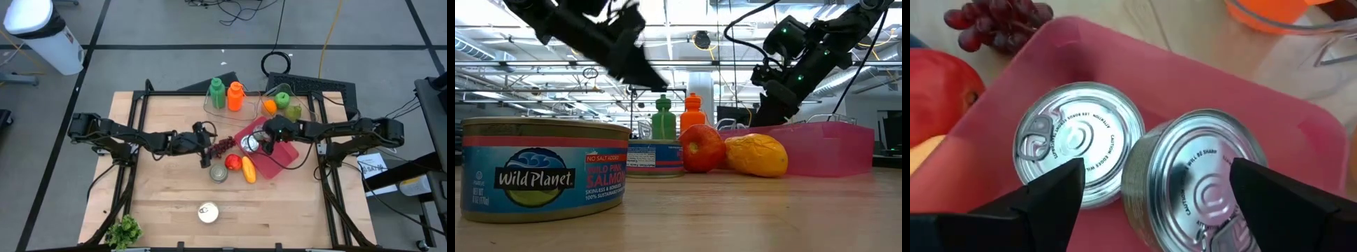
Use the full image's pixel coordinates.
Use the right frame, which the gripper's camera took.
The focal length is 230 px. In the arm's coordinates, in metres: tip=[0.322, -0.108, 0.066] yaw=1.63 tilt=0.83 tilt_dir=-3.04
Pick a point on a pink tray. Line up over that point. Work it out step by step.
Pink tray: pixel (1119, 63)
Where the gripper would land: (1157, 165)
Gap right in the image: about -0.022 m
Gap up in the image: about 0.074 m
Image right, in the arm's axes = (cos(yaw), sin(yaw)) = (cos(1.63), sin(1.63)) = (-0.059, 0.998)
Image up, in the arm's axes = (-sin(yaw), cos(yaw)) = (-0.998, -0.059)
Move = gap right * image right + gap up * image up = -0.022 * (-0.059, 0.998) + 0.074 * (-0.998, -0.059) = (-0.073, -0.026) m
Goal = tip + move = (0.322, -0.108) + (-0.073, -0.026) = (0.249, -0.134) m
Distance to move = sqrt((-0.073)^2 + (-0.026)^2) = 0.077 m
Lined up before the move (within 0.02 m)? 0.077 >= 0.02, so no
